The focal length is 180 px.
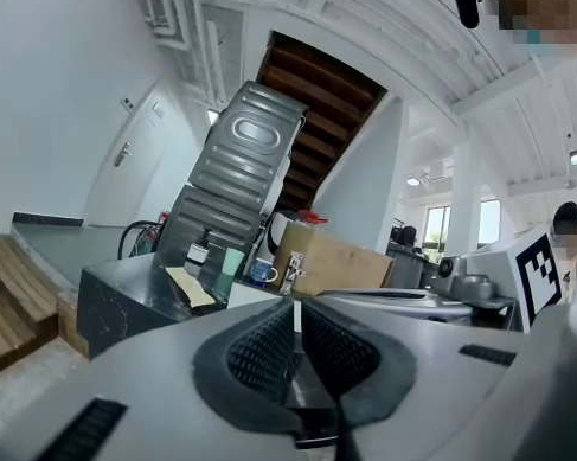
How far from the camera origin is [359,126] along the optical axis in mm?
1662

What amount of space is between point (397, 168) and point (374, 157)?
1.215 ft

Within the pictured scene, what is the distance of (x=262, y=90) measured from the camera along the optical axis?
978 mm

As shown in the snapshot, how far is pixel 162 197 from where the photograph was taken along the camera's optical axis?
9.781 ft

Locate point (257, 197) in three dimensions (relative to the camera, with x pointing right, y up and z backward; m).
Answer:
(-0.178, 0.190, -1.007)

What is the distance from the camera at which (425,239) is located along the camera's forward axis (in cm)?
594.7

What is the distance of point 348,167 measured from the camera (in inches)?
78.98

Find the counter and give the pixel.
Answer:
[114,295]

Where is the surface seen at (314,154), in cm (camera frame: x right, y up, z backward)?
(32.3, 94.7, -208.7)

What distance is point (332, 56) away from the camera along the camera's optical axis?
107.3cm

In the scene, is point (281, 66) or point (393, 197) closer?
point (393, 197)

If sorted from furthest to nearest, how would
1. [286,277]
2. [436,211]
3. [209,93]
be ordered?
[436,211] > [209,93] > [286,277]

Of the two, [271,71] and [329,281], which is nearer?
[329,281]

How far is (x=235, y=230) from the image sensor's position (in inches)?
38.73

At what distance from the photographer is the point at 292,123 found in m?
1.035

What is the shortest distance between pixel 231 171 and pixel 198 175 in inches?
7.55

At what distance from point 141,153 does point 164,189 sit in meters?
1.061

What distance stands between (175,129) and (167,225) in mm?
2573
